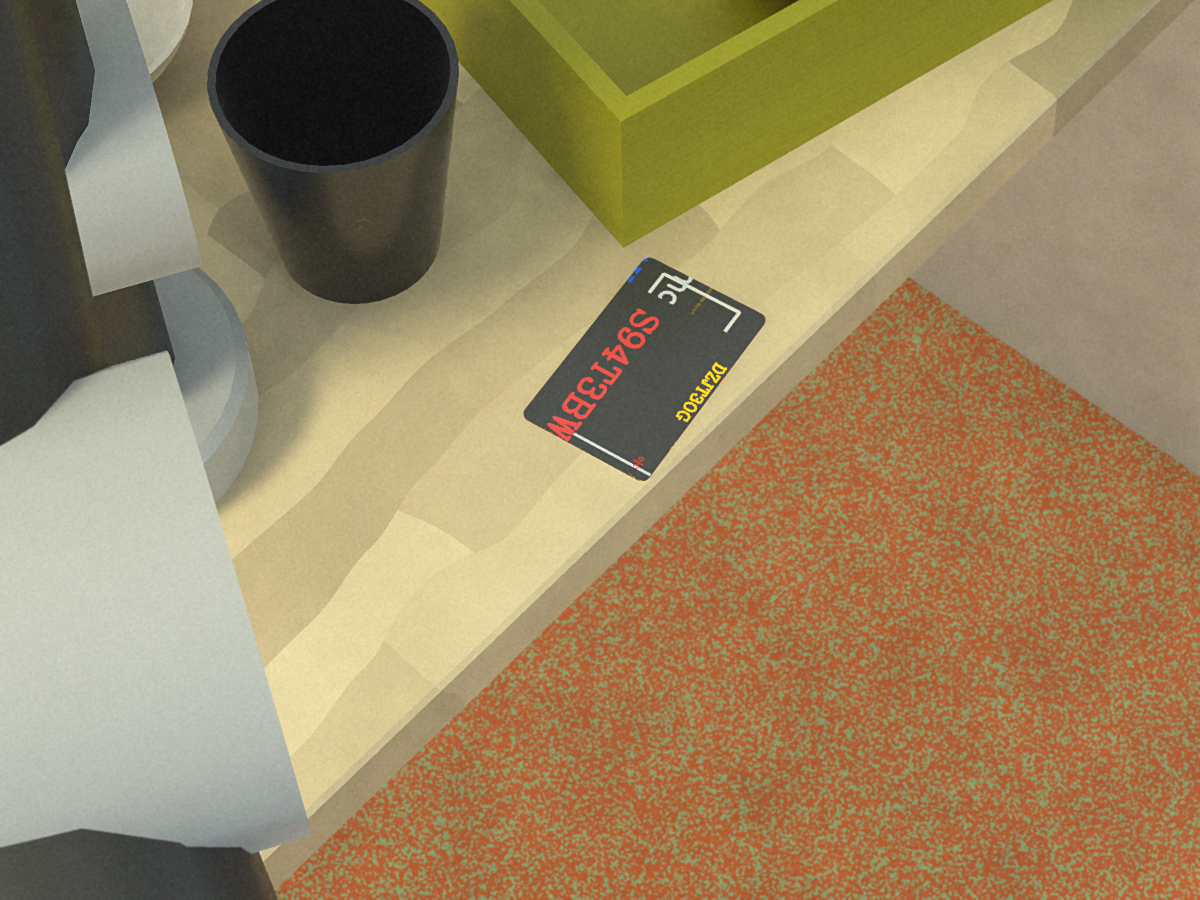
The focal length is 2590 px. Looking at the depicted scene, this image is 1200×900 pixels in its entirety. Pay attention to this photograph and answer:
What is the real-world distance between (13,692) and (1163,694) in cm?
142.8

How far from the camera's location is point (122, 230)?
0.795 m

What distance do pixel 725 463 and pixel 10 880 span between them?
144.9 cm

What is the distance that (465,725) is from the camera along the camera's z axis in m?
1.768

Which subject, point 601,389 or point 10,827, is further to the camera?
point 601,389

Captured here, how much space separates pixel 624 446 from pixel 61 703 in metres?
0.515

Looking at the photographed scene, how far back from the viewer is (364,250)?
93.8 centimetres

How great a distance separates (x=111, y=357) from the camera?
2.839 ft

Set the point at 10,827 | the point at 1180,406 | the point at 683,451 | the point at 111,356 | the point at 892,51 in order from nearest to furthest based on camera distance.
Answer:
the point at 10,827 < the point at 111,356 < the point at 683,451 < the point at 892,51 < the point at 1180,406

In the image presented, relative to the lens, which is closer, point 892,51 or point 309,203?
point 309,203

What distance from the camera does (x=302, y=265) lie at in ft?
3.138

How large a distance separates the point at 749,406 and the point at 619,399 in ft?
0.162

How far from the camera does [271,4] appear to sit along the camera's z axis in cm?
92.9

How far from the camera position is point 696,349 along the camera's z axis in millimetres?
959

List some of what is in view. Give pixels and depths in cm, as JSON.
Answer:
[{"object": "cup", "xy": [342, 114], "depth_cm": 97.9}]

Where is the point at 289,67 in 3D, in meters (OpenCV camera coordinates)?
(-0.114, -0.141, 0.953)

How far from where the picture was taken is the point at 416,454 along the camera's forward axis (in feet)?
3.077

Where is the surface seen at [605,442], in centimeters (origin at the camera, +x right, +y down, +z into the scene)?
(0.2, -0.3, 93.8)
